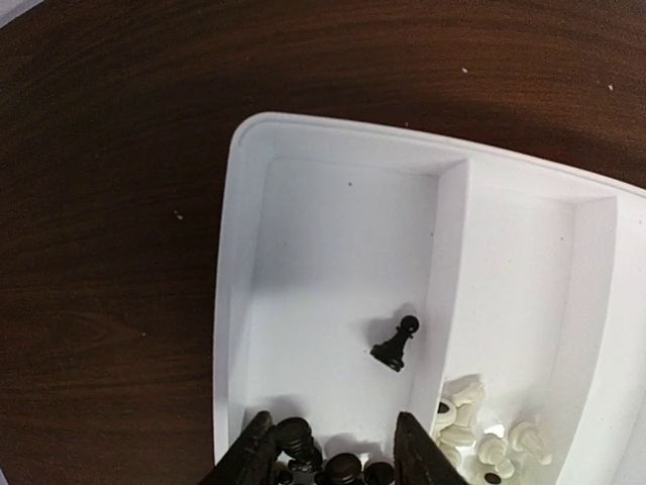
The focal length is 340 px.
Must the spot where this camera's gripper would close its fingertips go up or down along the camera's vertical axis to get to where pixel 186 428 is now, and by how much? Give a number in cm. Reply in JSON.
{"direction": "down", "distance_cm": 3.9}

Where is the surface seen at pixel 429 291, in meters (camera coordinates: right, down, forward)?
(0.043, 0.017, 0.144)

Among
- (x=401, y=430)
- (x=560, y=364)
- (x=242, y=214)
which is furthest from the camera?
(x=560, y=364)

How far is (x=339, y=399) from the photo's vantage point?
0.147 metres

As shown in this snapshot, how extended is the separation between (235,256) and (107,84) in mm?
137

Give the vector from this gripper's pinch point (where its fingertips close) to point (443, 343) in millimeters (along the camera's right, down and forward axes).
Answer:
(41, -19, 28)

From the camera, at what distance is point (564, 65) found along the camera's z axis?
0.149 meters

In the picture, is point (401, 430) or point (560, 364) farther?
point (560, 364)

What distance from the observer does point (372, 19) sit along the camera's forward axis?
14.7 cm

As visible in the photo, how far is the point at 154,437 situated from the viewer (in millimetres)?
150

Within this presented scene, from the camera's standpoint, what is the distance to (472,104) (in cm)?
14.9

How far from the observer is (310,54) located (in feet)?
0.481

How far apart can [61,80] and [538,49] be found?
0.941 ft

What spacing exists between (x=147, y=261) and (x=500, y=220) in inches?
6.62

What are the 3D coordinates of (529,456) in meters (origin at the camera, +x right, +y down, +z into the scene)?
(0.104, 0.108, 0.137)

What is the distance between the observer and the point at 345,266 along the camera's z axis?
14.5cm

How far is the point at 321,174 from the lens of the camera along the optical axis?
14.4 centimetres

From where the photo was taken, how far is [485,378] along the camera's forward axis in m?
0.147

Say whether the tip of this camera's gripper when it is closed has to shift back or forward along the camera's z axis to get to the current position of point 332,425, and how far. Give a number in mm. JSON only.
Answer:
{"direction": "forward", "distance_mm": 54}

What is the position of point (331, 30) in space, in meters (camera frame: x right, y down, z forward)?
(0.000, -0.111, 0.147)

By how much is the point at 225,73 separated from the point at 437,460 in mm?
176

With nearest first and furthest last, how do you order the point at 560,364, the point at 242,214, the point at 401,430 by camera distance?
the point at 401,430, the point at 242,214, the point at 560,364

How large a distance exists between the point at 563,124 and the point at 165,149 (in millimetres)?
211

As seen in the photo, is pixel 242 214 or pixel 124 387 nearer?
pixel 242 214

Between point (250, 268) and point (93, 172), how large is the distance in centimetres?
10.5

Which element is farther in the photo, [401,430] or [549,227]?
[549,227]

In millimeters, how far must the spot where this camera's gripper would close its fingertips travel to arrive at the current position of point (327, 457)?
73
